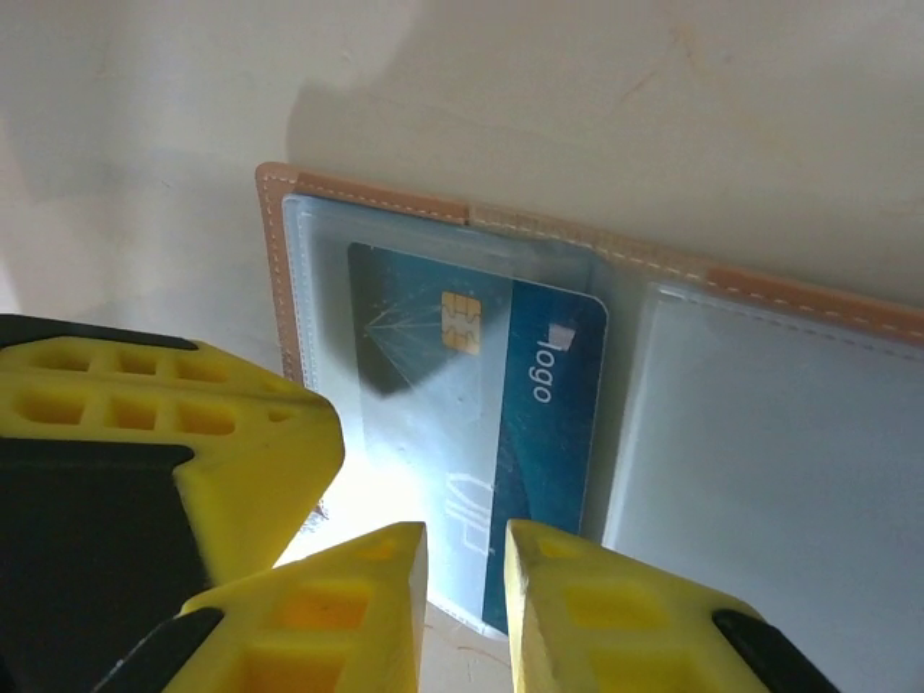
How far in front of the tool tip does the blue credit card sit along the approach axis, ignoring sideways offset, in inches? Just the number.
1.0
how far left right up down to get on the blue credit card
Answer in inches. Just the number. Use signs: + is right and up.
[0.3, 0.4]
Forward distance along the tool axis, fingertips to the metallic chip, in inches? Just the number.
1.2
If the gripper moves 1.1 inches in the direction it points, is it still short of the card holder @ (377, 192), or not? Return a boolean.
true
